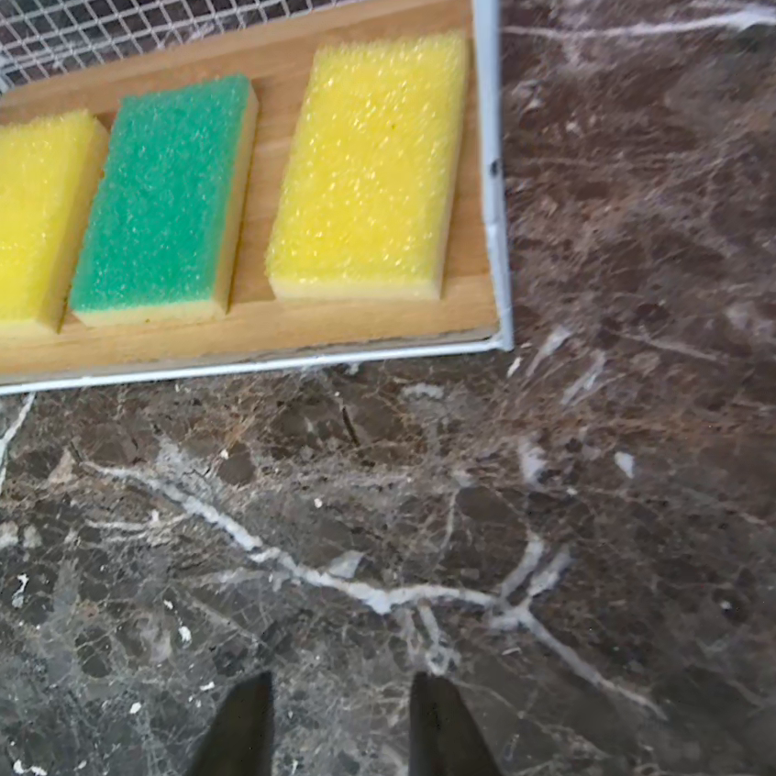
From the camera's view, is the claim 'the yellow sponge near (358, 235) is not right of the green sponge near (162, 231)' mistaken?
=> yes
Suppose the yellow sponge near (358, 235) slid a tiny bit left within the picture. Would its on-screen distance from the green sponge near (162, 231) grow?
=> no
